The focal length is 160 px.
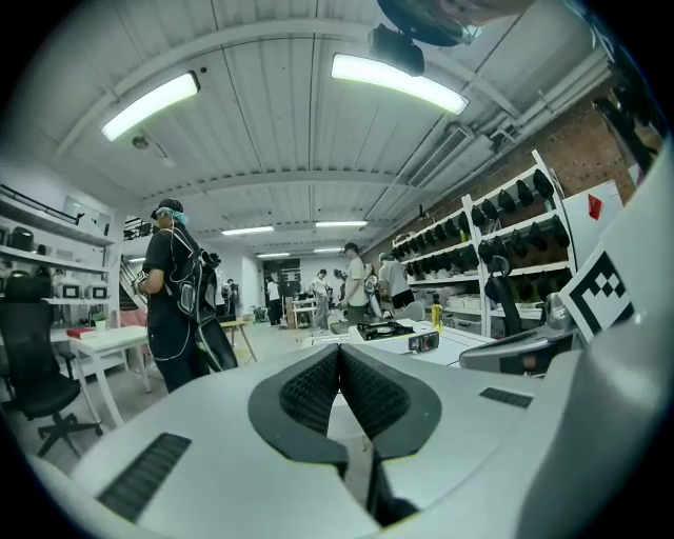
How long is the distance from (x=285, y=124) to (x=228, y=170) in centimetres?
122.5

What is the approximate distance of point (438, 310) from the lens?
0.75m

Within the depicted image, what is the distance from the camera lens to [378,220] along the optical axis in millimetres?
4675

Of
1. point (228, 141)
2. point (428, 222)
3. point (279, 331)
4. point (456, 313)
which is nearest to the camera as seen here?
point (228, 141)

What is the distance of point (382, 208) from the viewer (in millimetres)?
4057

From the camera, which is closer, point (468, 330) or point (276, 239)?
point (468, 330)

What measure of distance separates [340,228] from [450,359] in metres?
4.64

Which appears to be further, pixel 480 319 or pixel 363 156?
pixel 363 156

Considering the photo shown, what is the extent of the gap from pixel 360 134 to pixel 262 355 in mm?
3768

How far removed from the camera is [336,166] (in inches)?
92.73

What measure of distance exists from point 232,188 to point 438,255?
3.49 metres

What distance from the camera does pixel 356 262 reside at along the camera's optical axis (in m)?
2.18

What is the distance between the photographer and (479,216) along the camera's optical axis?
1.47m

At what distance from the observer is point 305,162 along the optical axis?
86.09 inches

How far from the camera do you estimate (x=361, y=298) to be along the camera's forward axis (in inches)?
83.29

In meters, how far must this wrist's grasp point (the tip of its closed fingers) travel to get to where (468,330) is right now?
2.46

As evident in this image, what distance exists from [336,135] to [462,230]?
81.69 inches

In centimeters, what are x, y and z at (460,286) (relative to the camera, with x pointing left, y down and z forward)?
(-196.6, 30.6, 217.3)

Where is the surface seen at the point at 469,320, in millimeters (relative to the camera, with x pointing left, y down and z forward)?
(-1771, 714, 1734)

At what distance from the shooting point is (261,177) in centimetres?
220.8

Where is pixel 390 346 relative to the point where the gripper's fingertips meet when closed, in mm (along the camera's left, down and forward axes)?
(-191, 249, 445)

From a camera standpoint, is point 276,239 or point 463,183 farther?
point 276,239

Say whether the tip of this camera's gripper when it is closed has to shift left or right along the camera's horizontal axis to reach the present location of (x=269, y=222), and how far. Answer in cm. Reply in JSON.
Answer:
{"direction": "left", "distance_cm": 190.1}

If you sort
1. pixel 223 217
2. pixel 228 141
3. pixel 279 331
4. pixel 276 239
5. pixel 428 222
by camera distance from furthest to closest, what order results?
pixel 276 239 → pixel 279 331 → pixel 223 217 → pixel 428 222 → pixel 228 141

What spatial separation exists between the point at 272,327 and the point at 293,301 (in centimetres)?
117.1

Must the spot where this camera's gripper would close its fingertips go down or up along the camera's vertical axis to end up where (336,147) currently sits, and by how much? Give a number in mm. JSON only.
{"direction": "up", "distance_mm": 1762}

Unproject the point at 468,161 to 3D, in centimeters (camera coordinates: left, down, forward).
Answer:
(-195.5, -160.0, 172.1)
